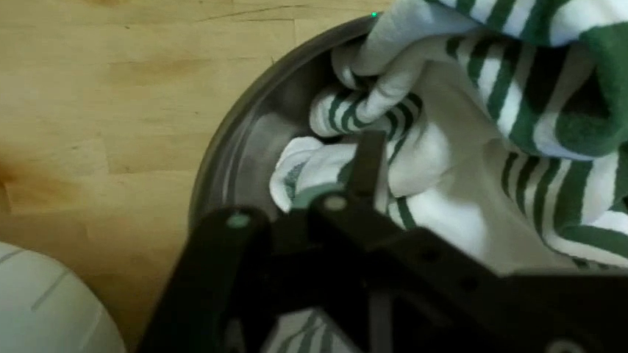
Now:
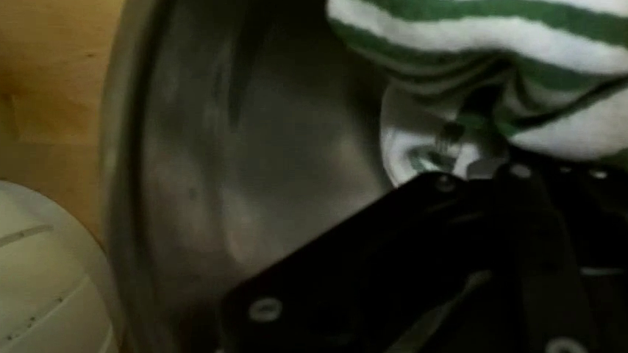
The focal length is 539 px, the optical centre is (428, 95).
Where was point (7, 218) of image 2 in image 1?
[50, 268]
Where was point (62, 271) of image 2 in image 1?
[90, 297]
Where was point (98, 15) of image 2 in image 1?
[81, 119]
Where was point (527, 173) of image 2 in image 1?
on the gripper
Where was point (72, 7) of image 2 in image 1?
[59, 115]
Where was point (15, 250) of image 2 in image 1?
[65, 287]
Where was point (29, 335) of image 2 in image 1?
[94, 335]
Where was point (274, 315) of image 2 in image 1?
on the gripper
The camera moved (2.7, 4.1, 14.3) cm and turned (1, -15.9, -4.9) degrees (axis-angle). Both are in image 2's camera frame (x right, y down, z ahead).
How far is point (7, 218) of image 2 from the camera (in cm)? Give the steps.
In image 1: (50, 268)
Lens distortion: small
Corrected for the turn = (50, 268) rotated by (-1, 15.9, 4.9) degrees = (228, 231)
Shift in x = 228 - 7 = 221 px
Pixels from centre = 228 - 428 = -200 px
Depth = (focal length × move right - pixels from centre × move ahead) / shift = (539 × 2.7 - (-200) × 14.3) / 221 = (1455.3 - (-2860)) / 221 = 4315.3 / 221 = 19.5 cm
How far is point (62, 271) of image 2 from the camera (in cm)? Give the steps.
In image 1: (90, 297)
Lens distortion: small
Corrected for the turn = (90, 297) rotated by (-1, 15.9, 4.9) degrees = (256, 262)
Shift in x = 256 - 62 = 194 px
Pixels from centre = 256 - 428 = -172 px
Depth = (focal length × move right - pixels from centre × move ahead) / shift = (539 × 2.7 - (-172) × 14.3) / 194 = (1455.3 - (-2459.6)) / 194 = 3914.9 / 194 = 20.2 cm
